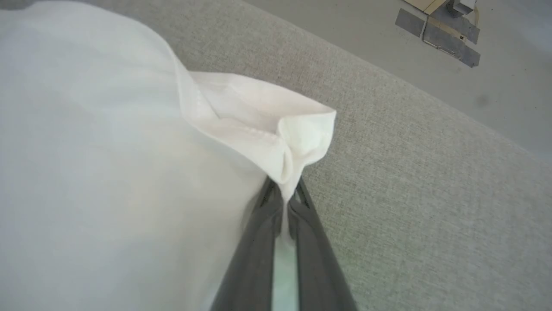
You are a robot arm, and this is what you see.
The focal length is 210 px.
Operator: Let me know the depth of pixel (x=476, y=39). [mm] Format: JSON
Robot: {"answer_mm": 525}
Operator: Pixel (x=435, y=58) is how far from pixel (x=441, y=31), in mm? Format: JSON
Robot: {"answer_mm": 75}
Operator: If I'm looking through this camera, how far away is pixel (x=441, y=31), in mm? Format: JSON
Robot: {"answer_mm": 515}
